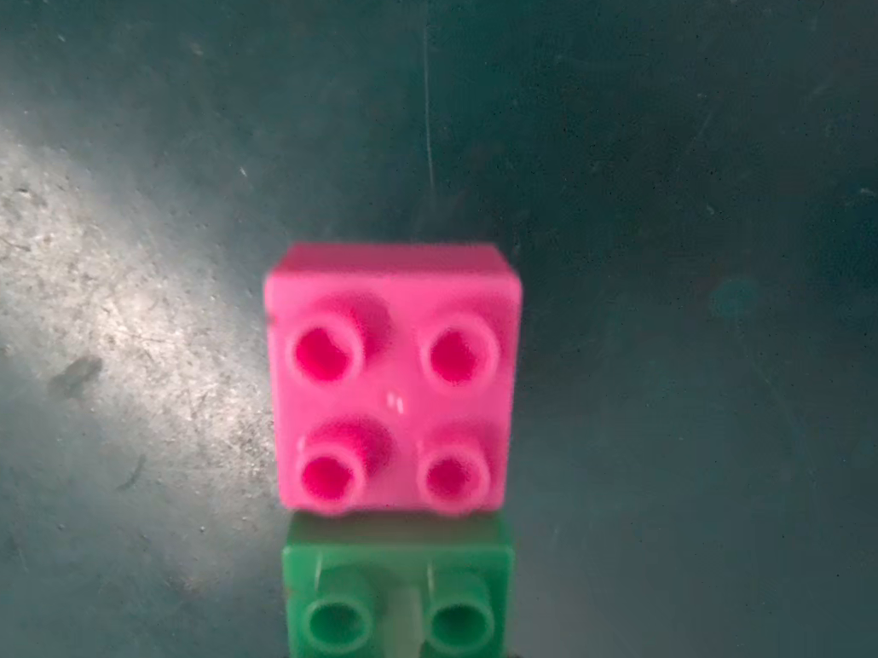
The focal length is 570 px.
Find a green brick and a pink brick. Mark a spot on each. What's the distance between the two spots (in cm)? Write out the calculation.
Green brick: pixel (395, 583), depth ≈ 8.1 cm
Pink brick: pixel (389, 320), depth ≈ 7.7 cm
Gap in the image plane ≈ 3.4 cm
Depth gap = 8.1 − 7.7 = 0.4 cm
Total distance = √(gap in the image plane² + depth gap²) = √(3.4² + 0.4²) = 3.4 cm
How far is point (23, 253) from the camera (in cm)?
17.1
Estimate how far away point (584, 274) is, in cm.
17.4
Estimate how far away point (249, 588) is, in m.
0.21
